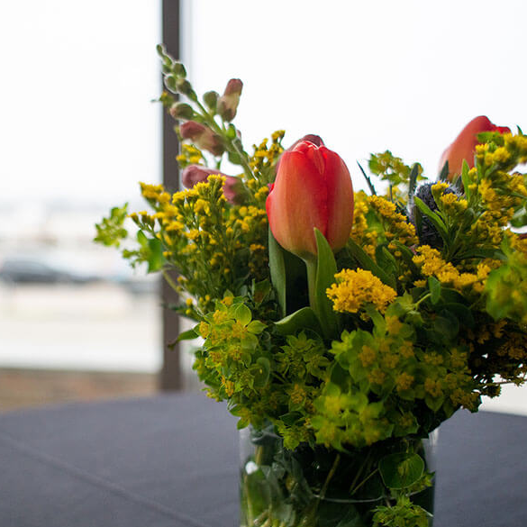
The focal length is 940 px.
Query: What's the camera's distance to the tulip bud seen at (311, 198)? Tell me briefly.
Result: Maybe 45.1 cm.
Query: Can u tell how long the tulip petal seen at (296, 204) is
Tell me briefly.
Result: Looks like 5.0 cm.
Query: Figure out the length of the tulip bud seen at (311, 198). Tell me briefly.
Result: 5.9 cm.
Query: The tulip bud seen at (311, 198): how wide? Tell me briefly.
Result: Best guess: 4.1 cm.
